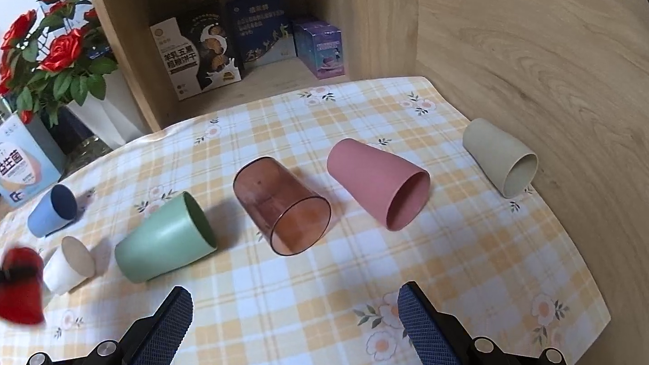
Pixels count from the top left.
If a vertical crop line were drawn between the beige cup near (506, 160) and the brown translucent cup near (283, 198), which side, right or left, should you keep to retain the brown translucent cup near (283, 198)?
Left.
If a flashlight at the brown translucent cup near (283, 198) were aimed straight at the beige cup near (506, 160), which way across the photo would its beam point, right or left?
Right.
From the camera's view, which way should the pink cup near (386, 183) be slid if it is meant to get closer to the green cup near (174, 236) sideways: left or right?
Left.
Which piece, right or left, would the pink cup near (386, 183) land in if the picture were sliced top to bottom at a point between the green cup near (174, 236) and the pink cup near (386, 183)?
Right.
